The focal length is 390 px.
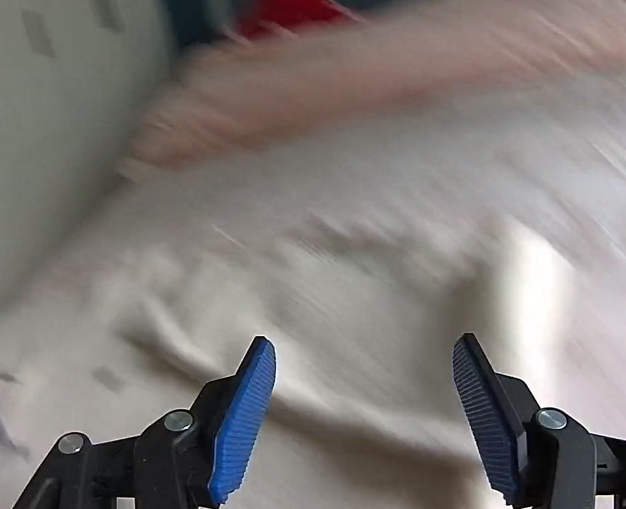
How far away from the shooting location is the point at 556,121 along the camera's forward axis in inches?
18.29

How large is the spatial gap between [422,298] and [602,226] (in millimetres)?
185

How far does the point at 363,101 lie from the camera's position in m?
0.723

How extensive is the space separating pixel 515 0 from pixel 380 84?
0.494 meters

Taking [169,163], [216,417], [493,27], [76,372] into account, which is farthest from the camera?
[169,163]

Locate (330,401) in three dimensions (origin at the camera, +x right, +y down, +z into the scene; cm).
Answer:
(0.9, 8.8, 22.1)

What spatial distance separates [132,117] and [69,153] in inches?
16.73

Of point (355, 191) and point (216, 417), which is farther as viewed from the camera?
point (355, 191)

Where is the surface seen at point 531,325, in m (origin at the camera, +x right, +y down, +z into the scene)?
(0.135, 0.046, 0.210)

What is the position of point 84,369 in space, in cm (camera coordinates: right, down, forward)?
(-23.4, 11.4, 32.9)

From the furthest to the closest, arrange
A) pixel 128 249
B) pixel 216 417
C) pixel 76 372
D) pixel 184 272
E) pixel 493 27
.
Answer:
1. pixel 493 27
2. pixel 128 249
3. pixel 184 272
4. pixel 76 372
5. pixel 216 417

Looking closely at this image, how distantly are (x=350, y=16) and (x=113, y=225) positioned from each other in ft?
3.024

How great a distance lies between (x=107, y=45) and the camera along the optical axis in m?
1.437

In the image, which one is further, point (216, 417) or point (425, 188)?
point (425, 188)

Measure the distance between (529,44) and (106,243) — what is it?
92.7 centimetres

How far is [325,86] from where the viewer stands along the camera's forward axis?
72.9 cm

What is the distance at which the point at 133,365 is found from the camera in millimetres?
313

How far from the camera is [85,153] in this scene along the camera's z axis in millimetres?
1385

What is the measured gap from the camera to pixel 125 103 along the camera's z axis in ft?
5.205

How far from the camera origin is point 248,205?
53.4cm

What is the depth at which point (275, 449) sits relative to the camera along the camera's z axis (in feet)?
0.672

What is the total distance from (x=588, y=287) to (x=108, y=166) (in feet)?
5.695

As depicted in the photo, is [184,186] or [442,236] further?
[184,186]
